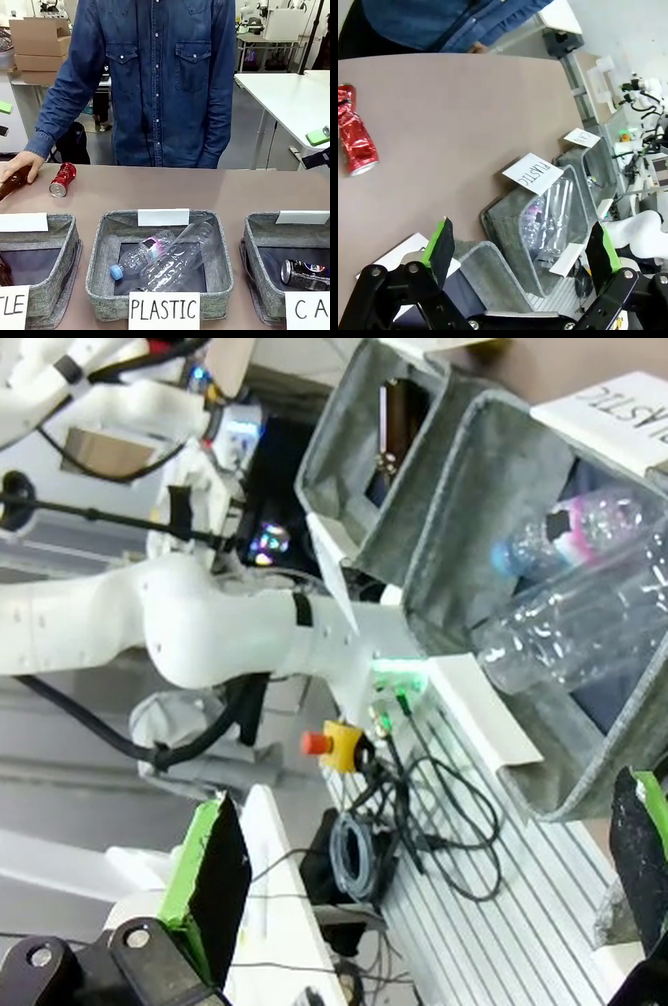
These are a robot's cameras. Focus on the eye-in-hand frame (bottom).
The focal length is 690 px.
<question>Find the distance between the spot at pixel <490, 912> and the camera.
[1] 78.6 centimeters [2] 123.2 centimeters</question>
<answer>1</answer>
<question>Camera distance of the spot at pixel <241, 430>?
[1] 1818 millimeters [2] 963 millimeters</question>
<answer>1</answer>
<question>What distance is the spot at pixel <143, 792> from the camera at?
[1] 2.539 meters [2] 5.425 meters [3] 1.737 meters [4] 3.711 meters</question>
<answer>4</answer>
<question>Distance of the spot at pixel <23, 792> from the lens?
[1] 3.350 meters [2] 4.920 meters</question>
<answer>1</answer>
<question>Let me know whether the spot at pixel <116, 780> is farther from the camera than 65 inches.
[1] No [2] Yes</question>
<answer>2</answer>
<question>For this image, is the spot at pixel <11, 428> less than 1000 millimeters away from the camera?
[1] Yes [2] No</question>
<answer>1</answer>
